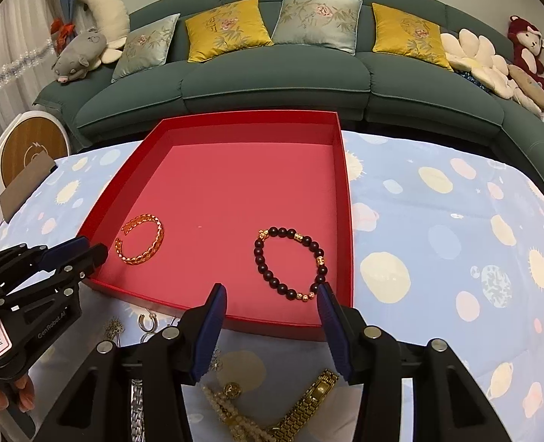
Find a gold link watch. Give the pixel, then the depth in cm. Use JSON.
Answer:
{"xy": [307, 402], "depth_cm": 11.7}

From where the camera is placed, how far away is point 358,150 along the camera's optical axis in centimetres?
28.5

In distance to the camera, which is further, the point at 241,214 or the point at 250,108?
the point at 250,108

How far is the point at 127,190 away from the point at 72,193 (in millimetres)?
187

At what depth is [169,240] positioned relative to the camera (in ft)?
0.701

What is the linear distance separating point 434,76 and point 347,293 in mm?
993

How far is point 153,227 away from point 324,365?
0.206 m

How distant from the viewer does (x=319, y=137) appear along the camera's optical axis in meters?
0.287

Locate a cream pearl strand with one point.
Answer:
(240,424)

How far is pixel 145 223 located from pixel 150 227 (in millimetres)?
11

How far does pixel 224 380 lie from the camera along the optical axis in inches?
5.19

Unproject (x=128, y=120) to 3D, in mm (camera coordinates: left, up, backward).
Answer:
(628, 446, -826)

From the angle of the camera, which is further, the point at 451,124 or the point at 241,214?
the point at 451,124

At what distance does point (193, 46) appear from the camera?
0.895m

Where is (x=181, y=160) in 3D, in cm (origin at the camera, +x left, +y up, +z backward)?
(12.5, 8.4, -30.0)

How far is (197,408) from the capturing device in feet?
0.384

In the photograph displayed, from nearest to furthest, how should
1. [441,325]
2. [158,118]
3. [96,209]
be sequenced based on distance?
[441,325] → [96,209] → [158,118]

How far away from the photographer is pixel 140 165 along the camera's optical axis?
10.07 inches

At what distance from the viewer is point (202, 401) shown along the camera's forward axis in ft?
0.397
